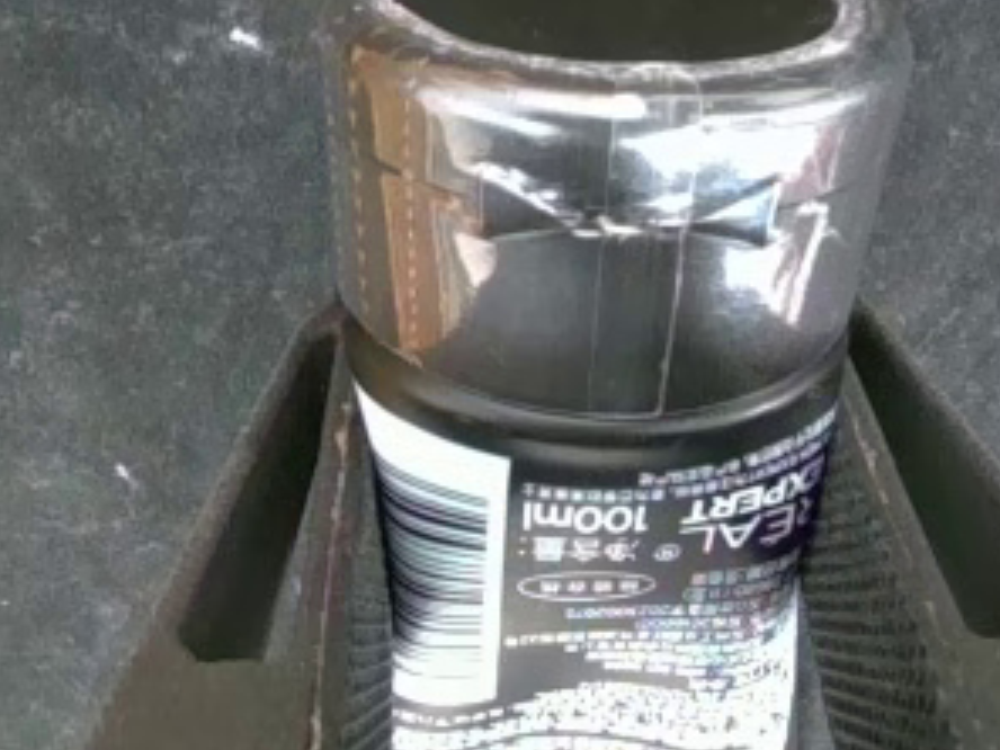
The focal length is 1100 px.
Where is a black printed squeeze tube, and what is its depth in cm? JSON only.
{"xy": [616, 86], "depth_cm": 7.1}
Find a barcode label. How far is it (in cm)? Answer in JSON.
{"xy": [444, 478], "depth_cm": 8.9}
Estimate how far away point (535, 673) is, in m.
0.099
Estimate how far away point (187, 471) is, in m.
0.136
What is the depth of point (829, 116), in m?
0.074
